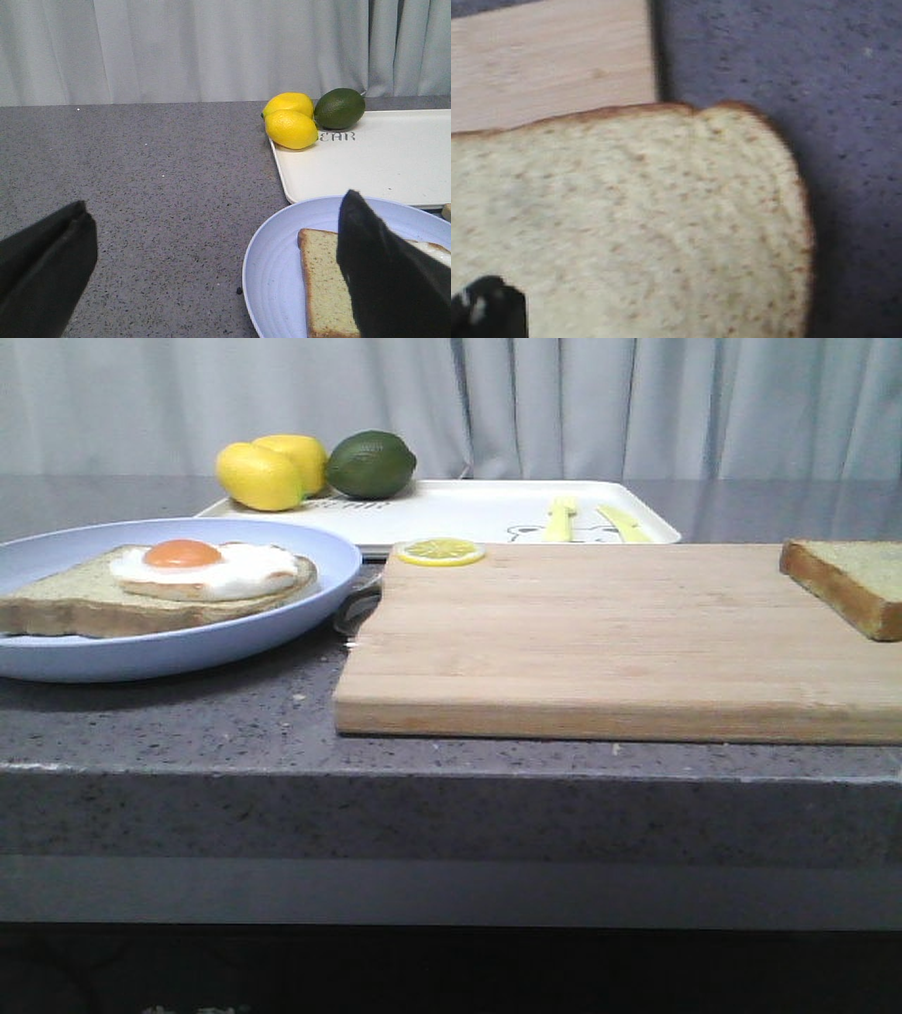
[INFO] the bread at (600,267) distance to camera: 0.23 metres
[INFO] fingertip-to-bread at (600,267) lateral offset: left: 0.05 metres
